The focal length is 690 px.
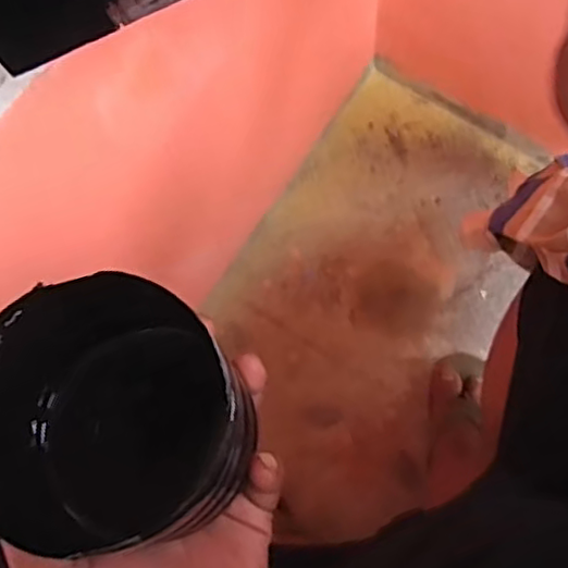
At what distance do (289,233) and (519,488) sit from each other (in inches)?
21.97

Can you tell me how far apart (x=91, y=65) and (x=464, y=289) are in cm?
58.7

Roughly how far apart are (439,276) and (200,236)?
1.084 feet

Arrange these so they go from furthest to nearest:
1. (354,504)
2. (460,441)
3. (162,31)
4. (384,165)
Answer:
(384,165) > (354,504) > (460,441) > (162,31)

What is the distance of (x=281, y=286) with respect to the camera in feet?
2.92

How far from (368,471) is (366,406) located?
0.07m

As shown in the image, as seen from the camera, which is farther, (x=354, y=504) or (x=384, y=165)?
(x=384, y=165)

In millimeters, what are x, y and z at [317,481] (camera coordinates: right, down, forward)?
(43, 232, 852)

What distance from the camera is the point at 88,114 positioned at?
1.460 feet

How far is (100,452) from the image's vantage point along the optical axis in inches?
12.26

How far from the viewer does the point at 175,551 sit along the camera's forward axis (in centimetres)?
32.5

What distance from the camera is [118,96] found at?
0.46m

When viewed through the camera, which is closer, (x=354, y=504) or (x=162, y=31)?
(x=162, y=31)

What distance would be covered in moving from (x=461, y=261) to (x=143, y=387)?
24.41 inches

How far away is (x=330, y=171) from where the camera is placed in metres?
0.93

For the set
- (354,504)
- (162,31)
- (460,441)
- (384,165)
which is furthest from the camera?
(384,165)

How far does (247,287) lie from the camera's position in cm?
89.6

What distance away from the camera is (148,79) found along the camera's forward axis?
474mm

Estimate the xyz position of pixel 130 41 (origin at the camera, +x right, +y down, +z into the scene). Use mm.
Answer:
(-98, -156, 436)

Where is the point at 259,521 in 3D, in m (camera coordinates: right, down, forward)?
(-0.010, 0.109, 0.336)

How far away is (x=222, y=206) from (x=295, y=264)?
19.0 centimetres

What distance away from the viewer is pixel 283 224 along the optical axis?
0.92m

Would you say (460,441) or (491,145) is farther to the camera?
(491,145)
